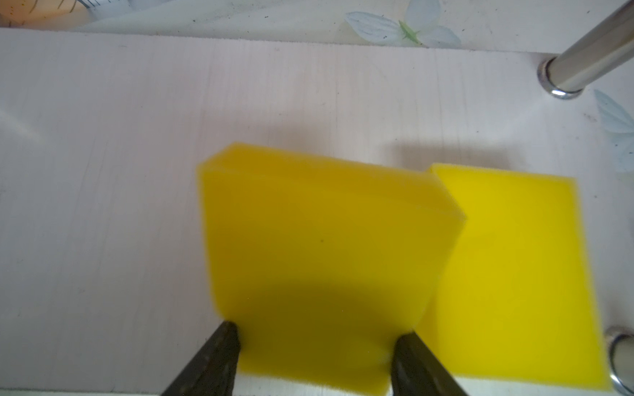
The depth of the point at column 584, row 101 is 16.3 centimetres.
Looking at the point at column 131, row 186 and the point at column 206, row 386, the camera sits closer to the point at column 206, row 386.
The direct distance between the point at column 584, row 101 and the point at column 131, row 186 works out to 29.2 centimetres.
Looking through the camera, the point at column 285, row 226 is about 6.8 centimetres away.
